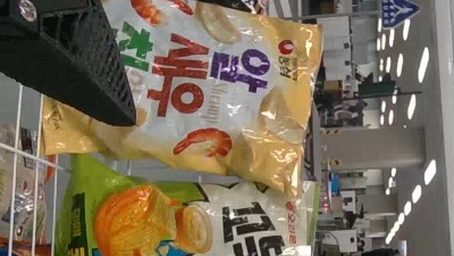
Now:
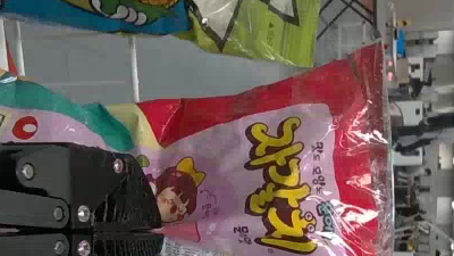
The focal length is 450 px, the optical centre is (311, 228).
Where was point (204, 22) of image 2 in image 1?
out of view
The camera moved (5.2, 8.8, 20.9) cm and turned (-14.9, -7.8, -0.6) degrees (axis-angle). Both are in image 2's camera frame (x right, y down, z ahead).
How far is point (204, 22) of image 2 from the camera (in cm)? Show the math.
In image 1: out of view, so can't triangulate
Depth by eye ≈ 21.1 cm
